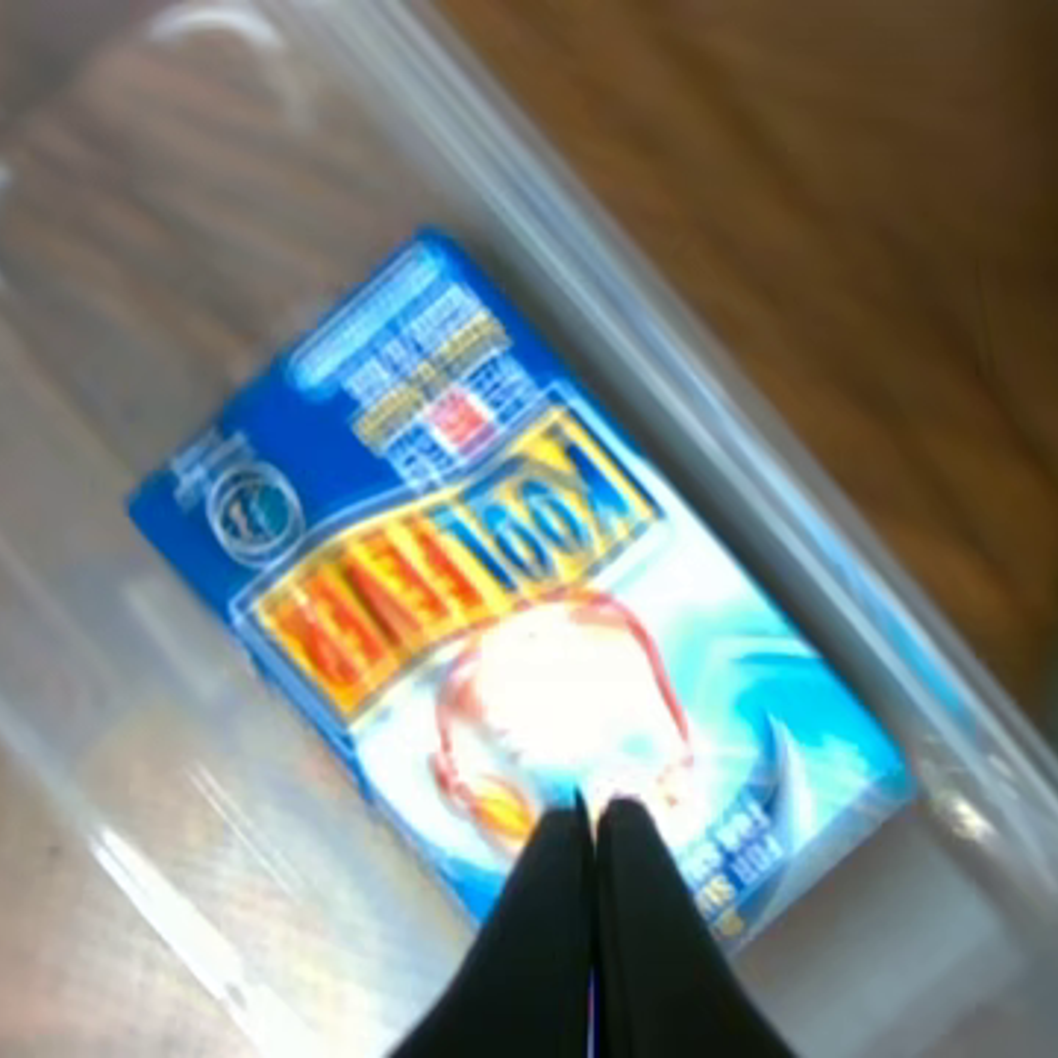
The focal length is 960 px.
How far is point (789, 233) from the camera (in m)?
0.25
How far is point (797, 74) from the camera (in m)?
0.25
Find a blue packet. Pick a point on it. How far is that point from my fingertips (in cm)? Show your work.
Where the fingertips would meet: pixel (588, 875), depth ≈ 9.5 cm
Blue packet: pixel (471, 583), depth ≈ 22.3 cm
Ahead = object depth - fingertip depth = 22.3 - 9.5 = 12.8 cm
Right of the fingertips ≈ -2.8 cm
Down from the fingertips ≈ -2.1 cm
Straight-line distance = sqrt(ahead^2 + right^2 + down^2) = sqrt(12.8^2 + (-2.8)^2 + (-2.1)^2) = 13.3 cm
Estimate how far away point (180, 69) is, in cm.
25.0
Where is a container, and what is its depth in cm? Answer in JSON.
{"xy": [22, 204], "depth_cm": 25.1}
